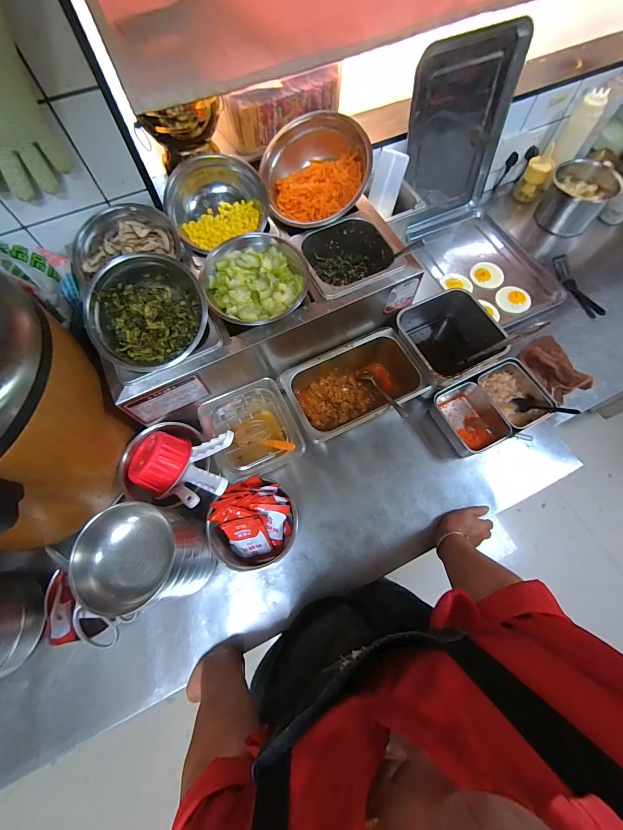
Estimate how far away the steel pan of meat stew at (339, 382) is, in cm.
69.9
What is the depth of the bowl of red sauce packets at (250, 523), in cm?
60.4
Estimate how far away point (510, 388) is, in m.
0.685
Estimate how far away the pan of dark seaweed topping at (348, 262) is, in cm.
64.8
